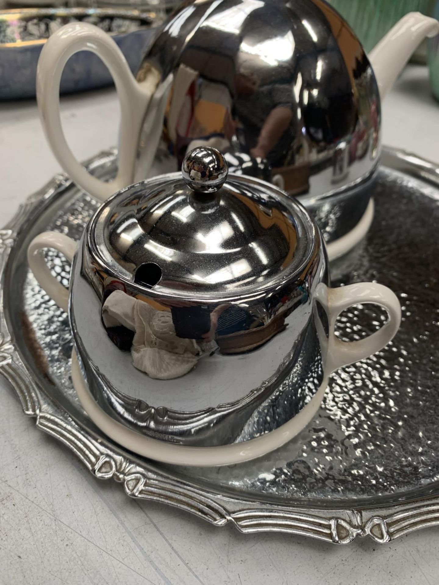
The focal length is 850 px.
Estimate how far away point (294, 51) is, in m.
0.416
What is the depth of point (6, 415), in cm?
40.6
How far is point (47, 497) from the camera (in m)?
0.371
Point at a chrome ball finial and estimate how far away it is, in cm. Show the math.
Location: (204, 169)
Opposite edges: (195, 148), (213, 192)
Span in pixels = √((213 − 195)² + (192 − 148)²) = 48 px
Real span ≈ 1.9 cm
Distance from the camera = focal length × real span / span in pixels = 850 × 1.9 / 48 = 33.6 cm
